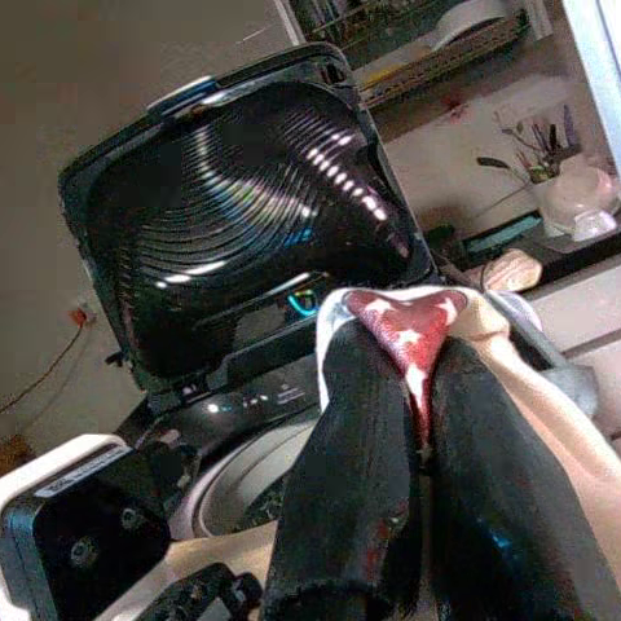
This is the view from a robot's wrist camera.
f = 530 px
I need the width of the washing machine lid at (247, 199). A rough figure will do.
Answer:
46 cm or so.
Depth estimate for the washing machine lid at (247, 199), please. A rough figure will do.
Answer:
71 cm.
